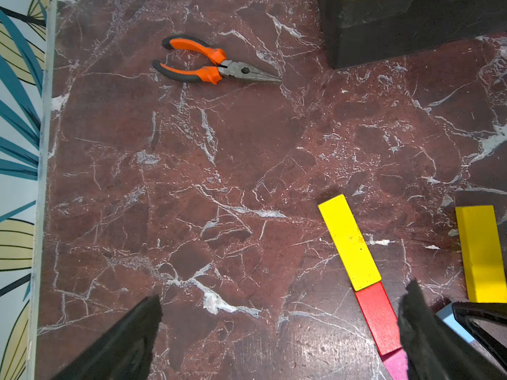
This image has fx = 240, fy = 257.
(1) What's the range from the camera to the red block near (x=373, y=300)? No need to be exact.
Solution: 25 cm
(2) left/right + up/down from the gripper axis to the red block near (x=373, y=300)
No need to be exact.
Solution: Right by 10 cm and down by 14 cm
